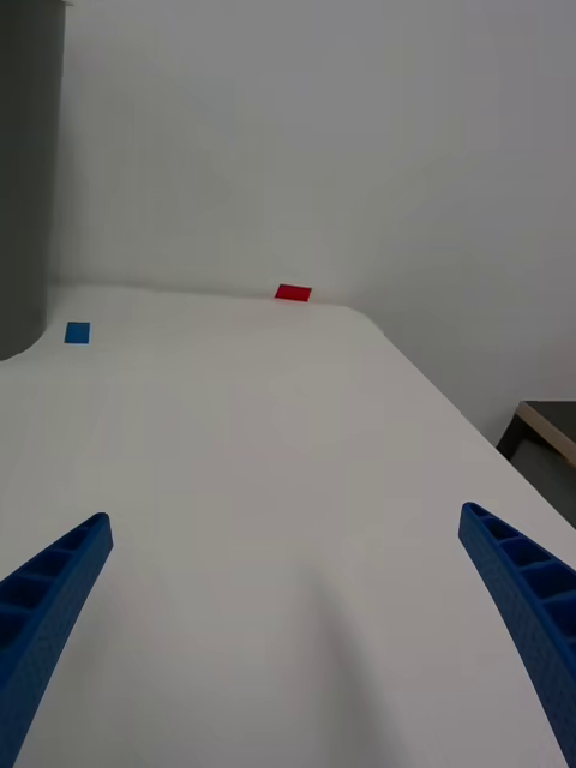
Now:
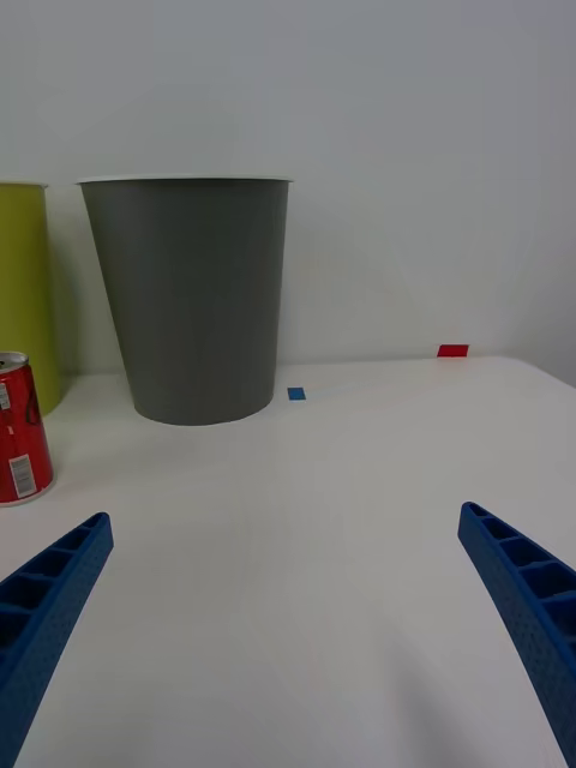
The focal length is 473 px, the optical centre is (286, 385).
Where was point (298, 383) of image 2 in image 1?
[86, 314]
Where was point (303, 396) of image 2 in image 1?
[86, 336]
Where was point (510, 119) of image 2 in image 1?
[405, 11]
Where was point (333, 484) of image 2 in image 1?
[78, 495]
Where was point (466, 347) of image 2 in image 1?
[308, 291]
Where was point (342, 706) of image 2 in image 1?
out of view
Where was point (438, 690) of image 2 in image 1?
out of view
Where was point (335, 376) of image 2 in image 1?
[141, 309]
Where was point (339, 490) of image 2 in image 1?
[84, 506]
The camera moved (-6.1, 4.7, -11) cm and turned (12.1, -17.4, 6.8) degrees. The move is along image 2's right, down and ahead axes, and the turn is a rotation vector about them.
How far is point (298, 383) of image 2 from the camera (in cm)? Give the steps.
In image 1: (86, 314)
Lens distortion: small
Without the rotation = (86, 314) rotated by (-12.1, 17.4, -6.8) degrees = (240, 431)
Parallax in x = 240 - 298 = -58 px
Pixels from centre = 240 - 286 = -46 px
Depth = (focal length * move right - pixels from centre * move ahead) / parallax = (473 * (-6.1) - (-46) * (-11)) / (-58) = (-2885.3 - 506) / (-58) = -3391.3 / (-58) = 58.5 cm
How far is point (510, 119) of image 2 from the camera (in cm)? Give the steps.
In image 1: (405, 11)
Lens distortion: too large to triangulate
Depth ≈ 54.8 cm
